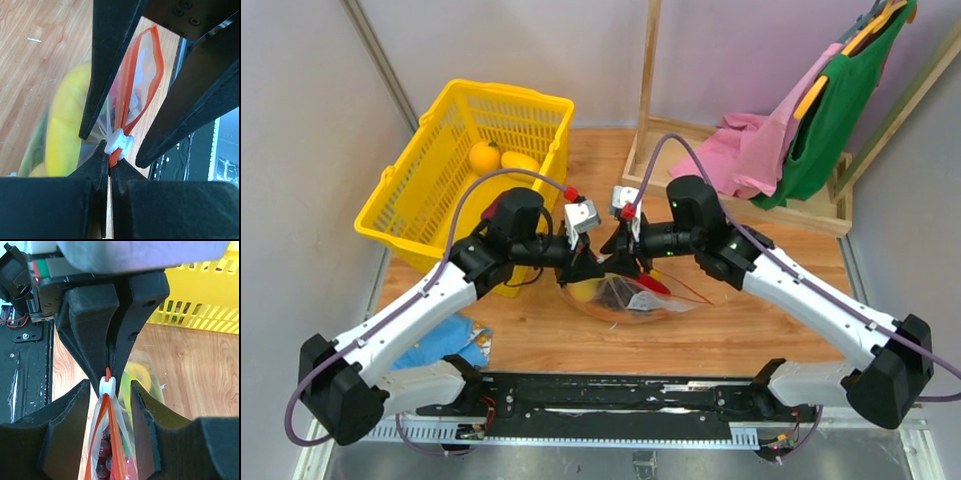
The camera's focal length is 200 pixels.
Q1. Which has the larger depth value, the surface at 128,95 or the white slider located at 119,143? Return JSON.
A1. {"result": "surface at 128,95"}

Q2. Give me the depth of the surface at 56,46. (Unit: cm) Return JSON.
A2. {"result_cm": 38.0}

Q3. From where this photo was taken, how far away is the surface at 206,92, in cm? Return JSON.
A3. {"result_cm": 7.3}

